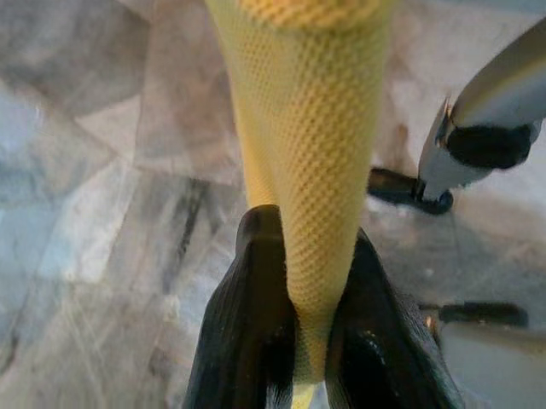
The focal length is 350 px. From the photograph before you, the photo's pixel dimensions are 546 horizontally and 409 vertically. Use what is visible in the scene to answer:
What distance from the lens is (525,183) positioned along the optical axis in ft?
2.319

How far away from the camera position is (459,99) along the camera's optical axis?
38.8 cm

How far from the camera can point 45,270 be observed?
754 mm

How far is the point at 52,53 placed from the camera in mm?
864

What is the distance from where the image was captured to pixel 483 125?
367 mm

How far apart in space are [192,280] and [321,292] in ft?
2.321

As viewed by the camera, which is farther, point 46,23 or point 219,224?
point 46,23

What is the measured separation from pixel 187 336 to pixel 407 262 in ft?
1.560

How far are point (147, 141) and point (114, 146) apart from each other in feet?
0.256

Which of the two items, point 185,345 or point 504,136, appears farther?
point 185,345

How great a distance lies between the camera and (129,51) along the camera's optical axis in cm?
85.3

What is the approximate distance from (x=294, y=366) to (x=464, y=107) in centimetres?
39.5

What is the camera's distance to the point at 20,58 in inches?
34.12

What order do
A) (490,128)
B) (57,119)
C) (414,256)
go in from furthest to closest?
(57,119) > (414,256) > (490,128)

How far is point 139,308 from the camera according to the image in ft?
2.375

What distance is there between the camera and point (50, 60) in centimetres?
86.1

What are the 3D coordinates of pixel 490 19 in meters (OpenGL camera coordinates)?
(0.528, 0.455, -0.836)

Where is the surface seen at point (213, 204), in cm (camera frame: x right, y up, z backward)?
(-13.5, -0.2, -75.4)

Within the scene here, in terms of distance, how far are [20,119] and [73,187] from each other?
0.238 metres

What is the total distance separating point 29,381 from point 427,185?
34.67 inches

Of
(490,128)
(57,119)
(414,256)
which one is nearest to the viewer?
(490,128)

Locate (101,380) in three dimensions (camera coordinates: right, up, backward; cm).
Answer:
(-35.8, -36.4, -70.4)

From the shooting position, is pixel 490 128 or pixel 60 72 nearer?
pixel 490 128
